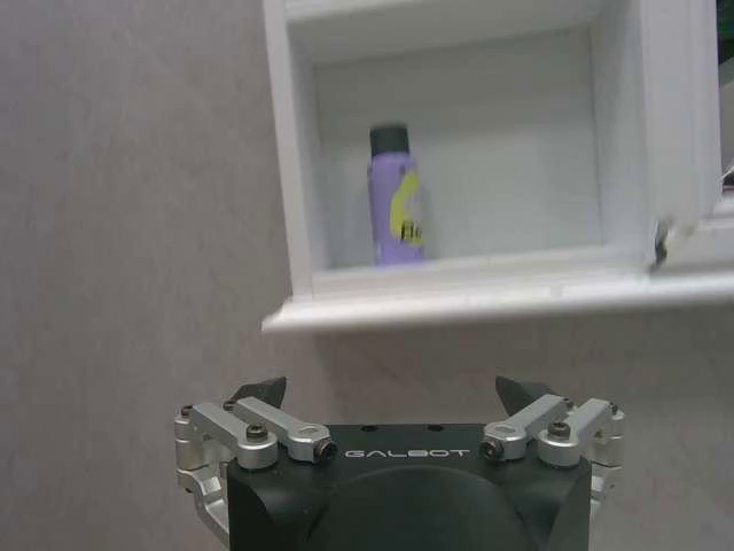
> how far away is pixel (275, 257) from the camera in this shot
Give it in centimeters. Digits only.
48.1
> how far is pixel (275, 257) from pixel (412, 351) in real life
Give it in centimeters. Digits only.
17.5
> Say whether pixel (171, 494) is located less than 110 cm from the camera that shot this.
Yes.
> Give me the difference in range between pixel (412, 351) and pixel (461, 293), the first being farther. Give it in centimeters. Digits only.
10.1
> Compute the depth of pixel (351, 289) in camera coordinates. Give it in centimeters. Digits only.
38.4
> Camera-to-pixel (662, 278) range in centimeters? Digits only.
34.0
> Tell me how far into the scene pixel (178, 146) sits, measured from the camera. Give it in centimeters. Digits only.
48.5
